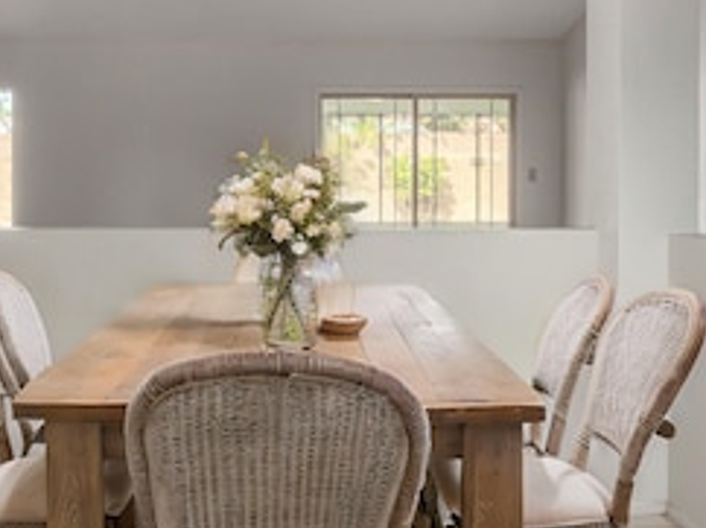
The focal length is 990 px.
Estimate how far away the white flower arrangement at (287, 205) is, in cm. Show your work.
Endpoints: (209, 207), (365, 207)
True span: about 37.8 cm
Apparent span = 365 - 209 = 156 px
Depth = focal length * true span / apparent span = 990 * 37.8 / 156 = 239.9 cm
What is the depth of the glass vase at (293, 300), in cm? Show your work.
Endpoints: (279, 260), (279, 348)
True span: about 21.8 cm
Apparent span = 348 - 260 = 88 px
Depth = focal length * true span / apparent span = 990 * 21.8 / 88 = 245.2 cm
